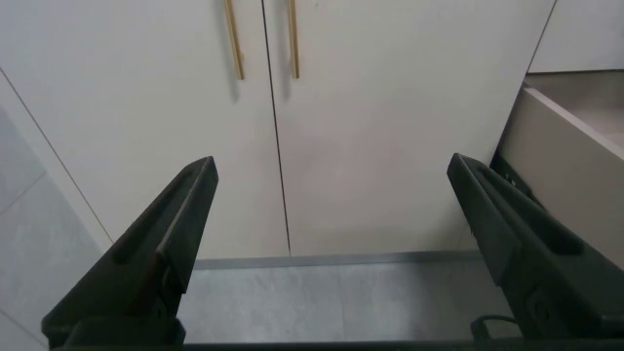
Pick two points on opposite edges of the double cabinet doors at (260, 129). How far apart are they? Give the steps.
Real size ≈ 77.9 cm
Opposite edges: (41, 129), (501, 129)
Size in pixels = 501 - 41 = 460 px
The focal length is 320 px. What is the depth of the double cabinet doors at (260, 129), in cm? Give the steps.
Distance from the camera = focal length · real size / size in pixels = 320 · 77.9 / 460 = 54.2 cm
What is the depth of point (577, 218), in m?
0.431
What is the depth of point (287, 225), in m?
0.679
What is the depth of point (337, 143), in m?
0.556
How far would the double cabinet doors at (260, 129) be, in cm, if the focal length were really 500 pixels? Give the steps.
Distance from the camera = focal length · real size / size in pixels = 500 · 77.9 / 460 = 84.7 cm
